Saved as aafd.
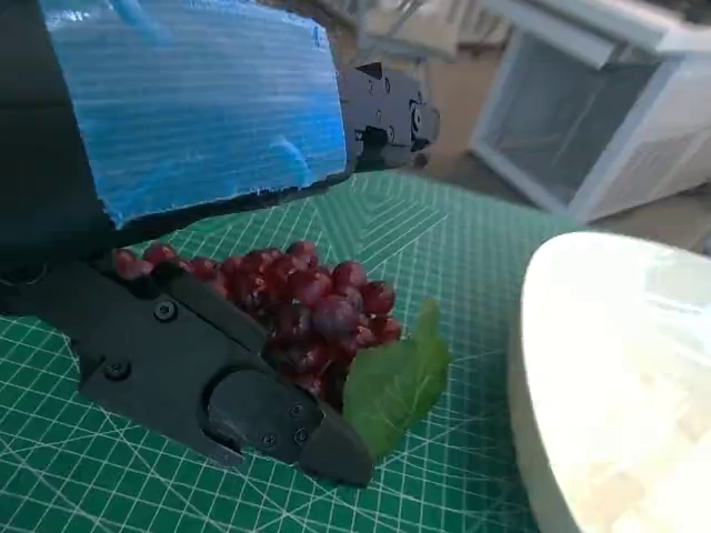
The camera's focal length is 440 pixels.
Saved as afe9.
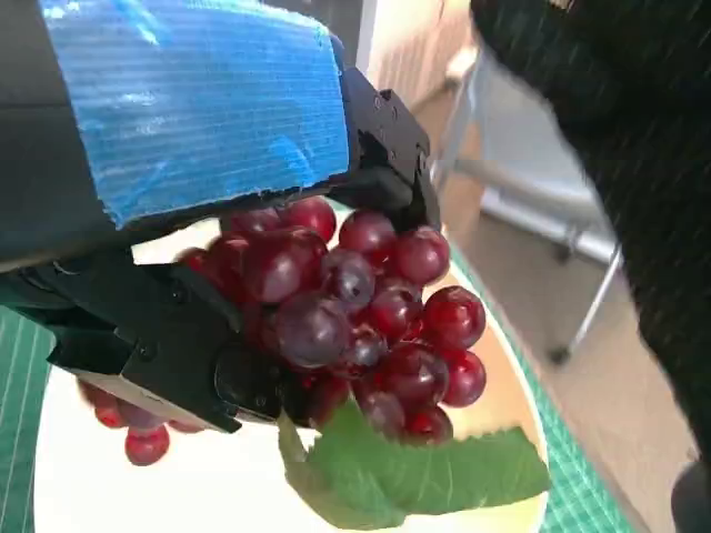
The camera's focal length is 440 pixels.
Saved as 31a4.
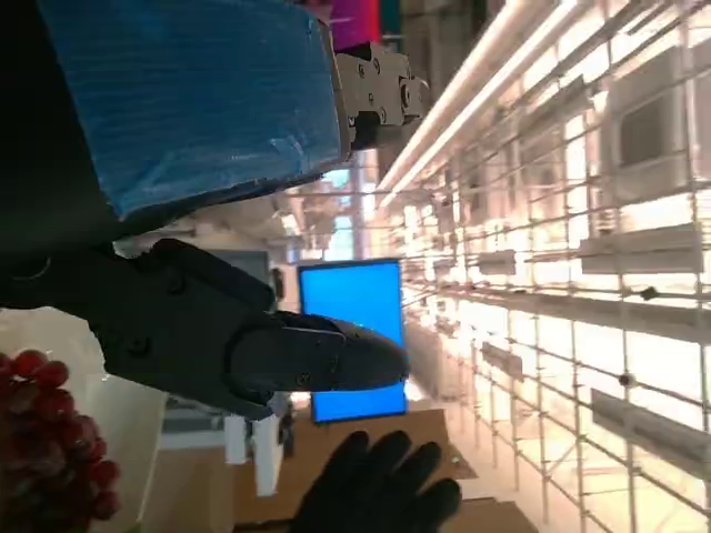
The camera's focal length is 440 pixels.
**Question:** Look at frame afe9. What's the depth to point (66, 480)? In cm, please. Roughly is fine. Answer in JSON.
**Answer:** {"estimate_cm": 18}

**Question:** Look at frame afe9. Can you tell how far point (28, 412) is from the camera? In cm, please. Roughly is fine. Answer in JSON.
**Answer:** {"estimate_cm": 24}

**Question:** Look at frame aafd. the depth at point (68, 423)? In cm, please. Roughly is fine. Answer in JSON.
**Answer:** {"estimate_cm": 18}

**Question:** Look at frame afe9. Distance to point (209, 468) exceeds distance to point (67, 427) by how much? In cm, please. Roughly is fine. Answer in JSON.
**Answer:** {"estimate_cm": 3}

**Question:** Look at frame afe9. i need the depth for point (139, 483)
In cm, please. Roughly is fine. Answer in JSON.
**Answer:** {"estimate_cm": 21}

